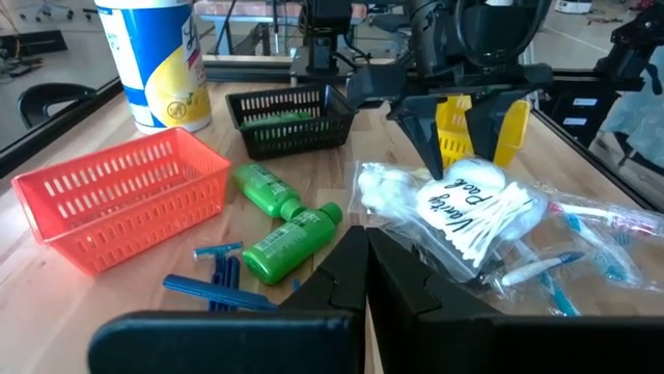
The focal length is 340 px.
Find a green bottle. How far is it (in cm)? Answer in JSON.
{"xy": [280, 252], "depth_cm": 27.6}
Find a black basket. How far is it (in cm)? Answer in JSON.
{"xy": [273, 140], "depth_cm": 42.2}
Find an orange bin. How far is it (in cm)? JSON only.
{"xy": [109, 202], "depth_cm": 34.9}
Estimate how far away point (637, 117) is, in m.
2.246
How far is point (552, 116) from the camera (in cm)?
71.1
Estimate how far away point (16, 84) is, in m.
3.089
